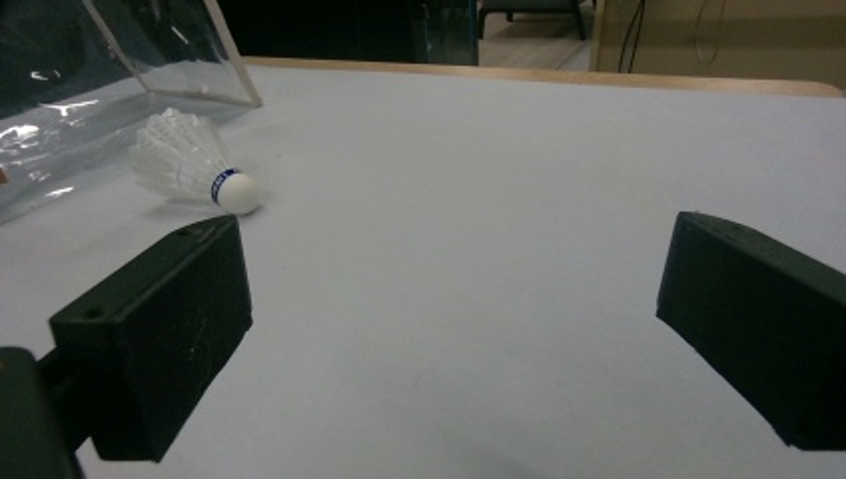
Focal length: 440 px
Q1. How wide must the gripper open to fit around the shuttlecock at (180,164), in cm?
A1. It's about 5.3 cm across.

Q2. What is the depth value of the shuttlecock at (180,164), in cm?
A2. The camera is 27.3 cm from the shuttlecock at (180,164).

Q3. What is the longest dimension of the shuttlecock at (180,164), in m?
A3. I'd put the shuttlecock at (180,164) at 0.077 m.

